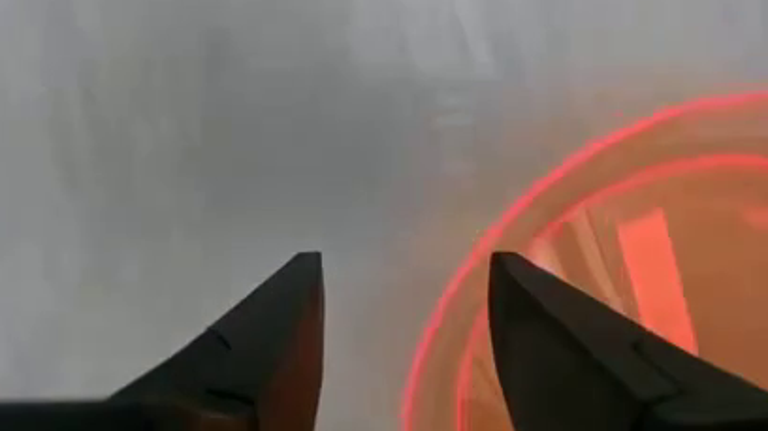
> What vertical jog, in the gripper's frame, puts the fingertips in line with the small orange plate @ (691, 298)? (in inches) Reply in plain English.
Looking through the wrist camera, the vertical separation between the gripper's forward line and the small orange plate @ (691, 298) is 1 inch down.
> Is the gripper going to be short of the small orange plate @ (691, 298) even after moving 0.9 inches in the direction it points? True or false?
true
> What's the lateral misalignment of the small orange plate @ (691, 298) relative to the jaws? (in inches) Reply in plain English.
The horizontal offset in the image from the tool tip to the small orange plate @ (691, 298) is 3 inches to the right.
